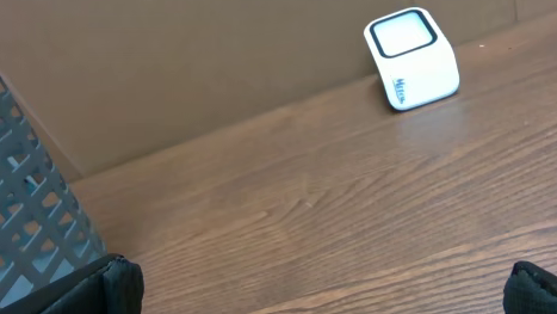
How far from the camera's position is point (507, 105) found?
14.87 inches

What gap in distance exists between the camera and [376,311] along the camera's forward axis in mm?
261

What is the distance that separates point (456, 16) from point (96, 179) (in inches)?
24.48

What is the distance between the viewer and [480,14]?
547 millimetres

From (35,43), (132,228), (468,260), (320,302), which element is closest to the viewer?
(468,260)

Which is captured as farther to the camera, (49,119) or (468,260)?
(49,119)

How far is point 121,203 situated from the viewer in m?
0.551

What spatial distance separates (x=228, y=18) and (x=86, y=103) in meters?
0.280

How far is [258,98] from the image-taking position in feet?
2.105

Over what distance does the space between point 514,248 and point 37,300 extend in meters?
0.274

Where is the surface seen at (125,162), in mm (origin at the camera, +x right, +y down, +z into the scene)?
(-248, 9, 662)

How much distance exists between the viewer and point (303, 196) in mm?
397

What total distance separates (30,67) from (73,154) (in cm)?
16.2

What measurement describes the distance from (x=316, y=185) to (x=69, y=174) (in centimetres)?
53.8

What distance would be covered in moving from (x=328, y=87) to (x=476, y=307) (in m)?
0.444

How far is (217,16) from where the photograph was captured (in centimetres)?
57.2

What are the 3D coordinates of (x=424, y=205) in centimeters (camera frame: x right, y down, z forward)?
(12.3, 4.1, 31.7)

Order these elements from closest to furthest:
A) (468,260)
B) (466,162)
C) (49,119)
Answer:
1. (468,260)
2. (466,162)
3. (49,119)

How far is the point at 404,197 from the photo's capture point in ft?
1.097

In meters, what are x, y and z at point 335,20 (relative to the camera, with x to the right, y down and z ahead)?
(0.086, -0.203, 0.565)

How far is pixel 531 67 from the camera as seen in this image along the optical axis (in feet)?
1.360

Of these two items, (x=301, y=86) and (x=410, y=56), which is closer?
(x=410, y=56)
